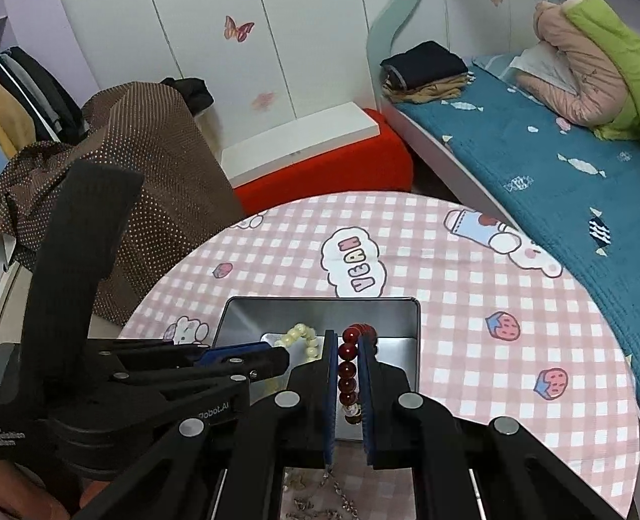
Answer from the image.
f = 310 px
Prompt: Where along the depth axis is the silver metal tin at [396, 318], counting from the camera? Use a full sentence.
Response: In camera coordinates, the silver metal tin at [396, 318] has a depth of 217 millimeters.

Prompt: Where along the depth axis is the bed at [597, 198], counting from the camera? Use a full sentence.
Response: In camera coordinates, the bed at [597, 198] has a depth of 574 millimeters.

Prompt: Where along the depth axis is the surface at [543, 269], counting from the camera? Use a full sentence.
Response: In camera coordinates, the surface at [543, 269] has a depth of 241 millimeters.

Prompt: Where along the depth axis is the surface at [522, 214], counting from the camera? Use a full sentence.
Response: In camera coordinates, the surface at [522, 214] has a depth of 626 millimeters.

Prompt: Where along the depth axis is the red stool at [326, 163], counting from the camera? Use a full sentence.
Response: In camera coordinates, the red stool at [326, 163] has a depth of 1096 millimeters.

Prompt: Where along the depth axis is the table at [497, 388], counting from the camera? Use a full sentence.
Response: In camera coordinates, the table at [497, 388] has a depth of 195 millimeters.

